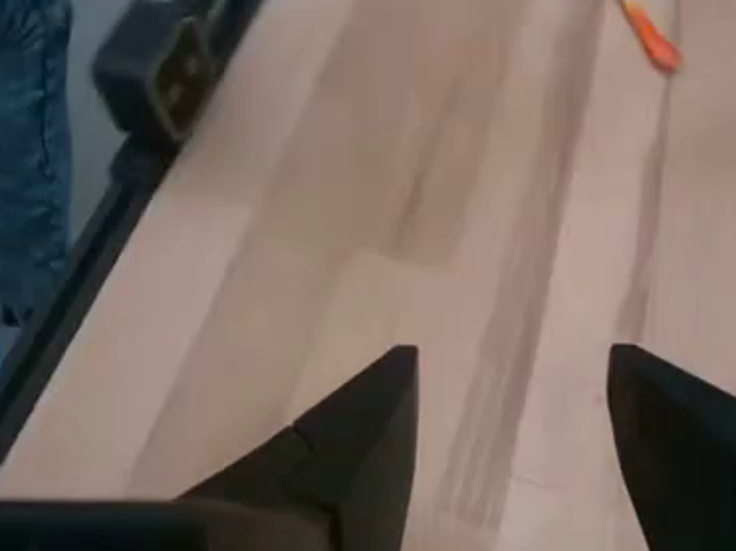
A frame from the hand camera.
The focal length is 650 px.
Could you estimate how far pixel column 669, row 187 is from the camera in cm? Reply in plain English.
=> It's roughly 32.1 cm from the lens.
Could you tell me how far apart pixel column 453, row 230 and pixel column 256, row 151 really are in cm? Reply in plain English.
=> Best guess: 10.2 cm.
Given 70 cm, is pixel column 483, row 173 nearer the camera than that? Write 1 for yes and 0 for no.
=> 1
Camera-to-pixel column 272, row 207 range in cm? Reply in plain English.
=> Close to 30.8 cm.
Estimate the camera's range to pixel column 256, row 151. (in cm) Reply in plain English.
=> It's roughly 32.0 cm from the lens.
what is distance of pixel column 74, row 464 to the camera
(in cm) Reply in plain English.
=> Approximately 25.9 cm.
What's the range from the camera to pixel column 453, row 230 in cm? Reply in plain English.
=> Around 30.6 cm.
Tell me how far into the scene pixel column 137, row 58 sits, measured from the camera. (in cm) Reply in plain English.
=> Close to 27.6 cm.
